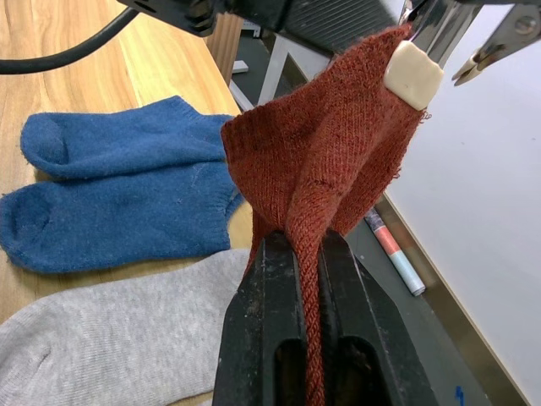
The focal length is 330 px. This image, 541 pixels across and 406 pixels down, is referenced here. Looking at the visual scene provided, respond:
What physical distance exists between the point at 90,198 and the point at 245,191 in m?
0.19

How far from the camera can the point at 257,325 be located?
0.06 meters

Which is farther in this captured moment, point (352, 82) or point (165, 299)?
point (165, 299)

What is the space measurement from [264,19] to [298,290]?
0.327 feet

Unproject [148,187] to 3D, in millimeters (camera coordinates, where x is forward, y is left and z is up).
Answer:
(272, 101, 13)

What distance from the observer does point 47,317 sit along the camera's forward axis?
188 millimetres

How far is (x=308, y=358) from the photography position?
0.06 meters

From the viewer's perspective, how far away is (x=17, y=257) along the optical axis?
20.3 cm

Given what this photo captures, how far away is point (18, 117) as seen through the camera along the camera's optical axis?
0.941ft

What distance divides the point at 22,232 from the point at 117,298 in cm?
7.6

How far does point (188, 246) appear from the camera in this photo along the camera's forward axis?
25.2 cm

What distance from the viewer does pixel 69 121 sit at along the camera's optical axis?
0.28 m

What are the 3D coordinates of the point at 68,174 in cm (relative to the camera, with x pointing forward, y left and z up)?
(24.3, 15.0, 2.1)

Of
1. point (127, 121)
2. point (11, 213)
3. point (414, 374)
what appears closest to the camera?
point (414, 374)

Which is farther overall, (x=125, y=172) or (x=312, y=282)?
(x=125, y=172)

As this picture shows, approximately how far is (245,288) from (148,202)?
8.65 inches

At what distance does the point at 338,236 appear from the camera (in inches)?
3.11
